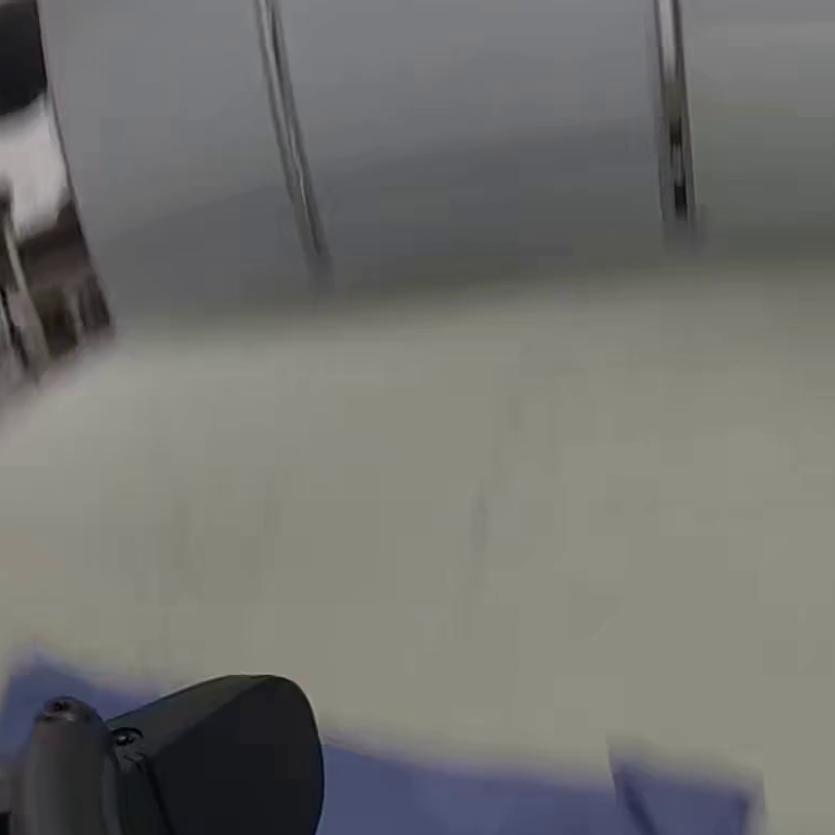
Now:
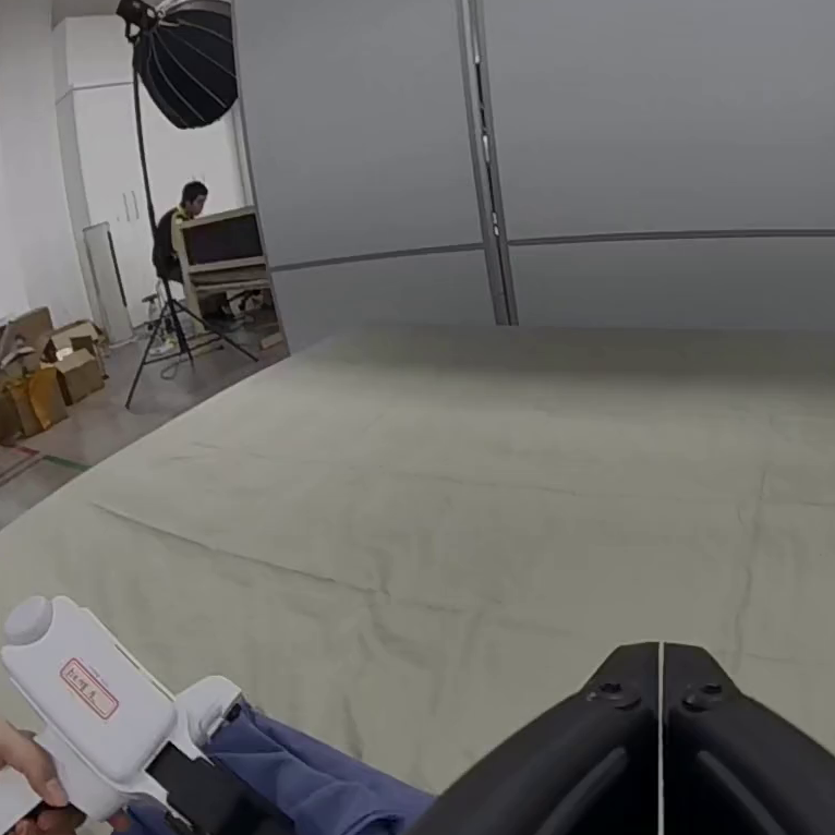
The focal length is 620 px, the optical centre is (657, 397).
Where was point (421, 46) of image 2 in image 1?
[218, 2]
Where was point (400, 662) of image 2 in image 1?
[195, 570]
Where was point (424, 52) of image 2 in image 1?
[221, 8]
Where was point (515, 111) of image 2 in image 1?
[310, 54]
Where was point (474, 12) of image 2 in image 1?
out of view
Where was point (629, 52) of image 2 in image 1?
out of view
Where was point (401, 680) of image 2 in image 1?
[196, 586]
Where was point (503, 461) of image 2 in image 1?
[293, 383]
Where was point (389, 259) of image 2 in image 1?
[204, 221]
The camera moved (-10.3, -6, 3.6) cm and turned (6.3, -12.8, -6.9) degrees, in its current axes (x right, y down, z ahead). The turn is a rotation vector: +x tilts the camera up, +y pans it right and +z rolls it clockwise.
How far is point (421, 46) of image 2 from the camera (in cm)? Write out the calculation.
Match in image 1: (218, 2)
Lens distortion: too large to triangulate
Estimated depth ≈ 146.6 cm
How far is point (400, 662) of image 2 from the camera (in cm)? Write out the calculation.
Match in image 1: (195, 570)
Lens distortion: too large to triangulate
Estimated depth ≈ 44.9 cm
